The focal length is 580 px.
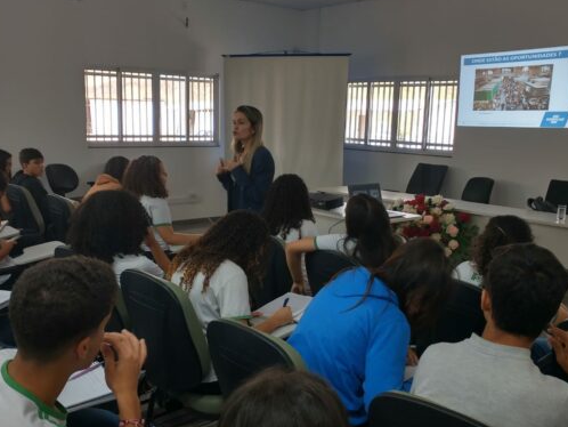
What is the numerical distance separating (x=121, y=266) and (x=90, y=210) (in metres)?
0.30

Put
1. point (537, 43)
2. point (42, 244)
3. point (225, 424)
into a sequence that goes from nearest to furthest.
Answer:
point (225, 424)
point (42, 244)
point (537, 43)

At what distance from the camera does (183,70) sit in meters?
7.91

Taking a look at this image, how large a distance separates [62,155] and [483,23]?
5.28 meters

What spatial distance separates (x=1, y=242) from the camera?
10.8ft

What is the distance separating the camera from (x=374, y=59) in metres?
8.21

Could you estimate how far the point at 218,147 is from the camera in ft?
27.8

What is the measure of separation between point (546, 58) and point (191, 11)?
449cm

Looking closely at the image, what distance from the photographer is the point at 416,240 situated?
1.81 meters

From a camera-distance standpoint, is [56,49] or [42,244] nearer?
[42,244]

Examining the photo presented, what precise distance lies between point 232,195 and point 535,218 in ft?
8.51

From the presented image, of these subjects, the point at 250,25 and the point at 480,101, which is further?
the point at 250,25

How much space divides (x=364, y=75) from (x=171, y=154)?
117 inches

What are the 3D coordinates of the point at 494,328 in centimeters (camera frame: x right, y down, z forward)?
(55, 30, 149)

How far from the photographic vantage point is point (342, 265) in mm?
2859

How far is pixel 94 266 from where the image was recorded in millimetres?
1300

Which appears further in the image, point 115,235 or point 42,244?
point 42,244

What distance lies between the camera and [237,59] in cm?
797

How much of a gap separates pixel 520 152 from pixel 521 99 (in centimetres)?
60

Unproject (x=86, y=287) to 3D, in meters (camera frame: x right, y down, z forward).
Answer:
(-0.42, 0.16, 1.23)

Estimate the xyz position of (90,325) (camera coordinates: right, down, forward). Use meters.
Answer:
(-0.41, 0.24, 1.21)

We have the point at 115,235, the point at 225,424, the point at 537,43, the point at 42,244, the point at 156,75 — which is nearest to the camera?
the point at 225,424

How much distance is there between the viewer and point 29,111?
262 inches
